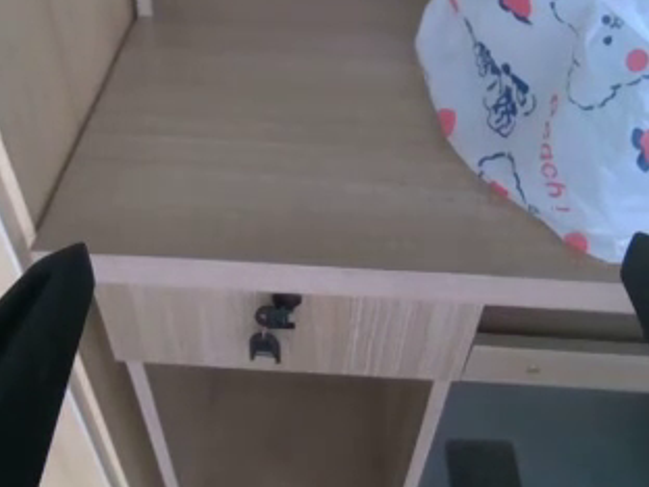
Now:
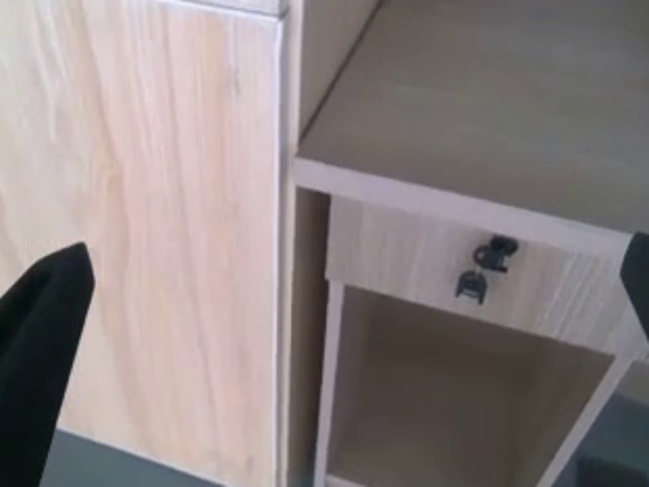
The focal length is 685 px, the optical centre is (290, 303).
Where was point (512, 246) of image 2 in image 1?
[295, 301]
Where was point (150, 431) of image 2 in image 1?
out of view
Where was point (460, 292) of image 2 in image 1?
[254, 354]
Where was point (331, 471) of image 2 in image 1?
out of view
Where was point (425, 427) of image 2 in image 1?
[287, 456]
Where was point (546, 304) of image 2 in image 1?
[348, 348]
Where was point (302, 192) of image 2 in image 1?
hidden
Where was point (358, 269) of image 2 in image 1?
[146, 348]
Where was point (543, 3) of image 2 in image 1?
[298, 15]
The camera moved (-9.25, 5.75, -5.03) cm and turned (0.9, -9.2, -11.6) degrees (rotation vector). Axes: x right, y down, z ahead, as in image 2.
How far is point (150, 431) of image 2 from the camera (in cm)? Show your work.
In image 1: out of view, so can't triangulate
Estimated depth ≈ 93.8 cm
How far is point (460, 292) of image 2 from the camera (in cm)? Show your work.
In image 1: (254, 354)
Lens distortion: small
Corrected for the turn = (254, 354) rotated by (-0.9, 9.2, 11.6) degrees = (353, 368)
Parallax in x = 353 - 460 = -107 px
Pixels from centre = 353 - 290 = 63 px
Depth = (focal length * move right - pixels from centre * move ahead) / parallax = (685 * (-9.25) - 63 * (-5.03)) / (-107) = (-6336.25 - (-316.89)) / (-107) = -6019.36 / (-107) = 56.3 cm
